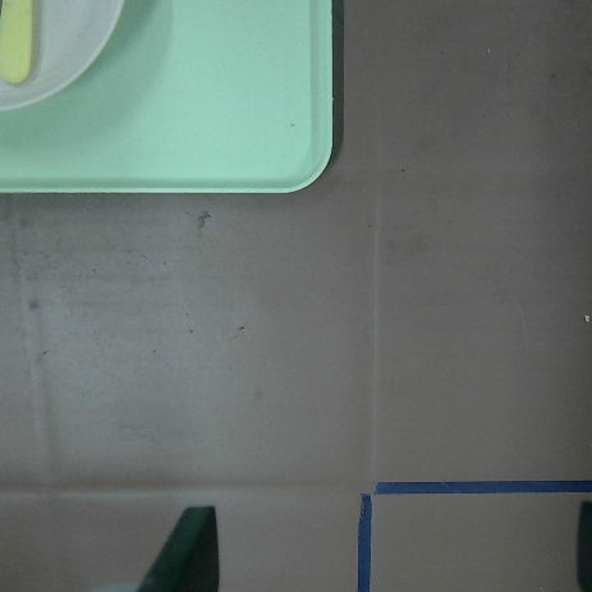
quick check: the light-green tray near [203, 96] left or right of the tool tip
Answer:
left
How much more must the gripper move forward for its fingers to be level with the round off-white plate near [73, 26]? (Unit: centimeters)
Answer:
Still 23.8 centimeters.
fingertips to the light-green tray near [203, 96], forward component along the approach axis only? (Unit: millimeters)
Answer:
247 millimeters forward.
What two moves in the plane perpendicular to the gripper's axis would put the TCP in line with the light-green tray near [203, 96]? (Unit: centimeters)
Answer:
It's 11.0 centimeters left and 17.1 centimeters up in the gripper's frame.
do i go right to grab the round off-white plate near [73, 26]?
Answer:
no
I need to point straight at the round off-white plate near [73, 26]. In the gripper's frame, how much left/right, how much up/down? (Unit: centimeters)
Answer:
Shift 19.1 centimeters left and 21.3 centimeters up.
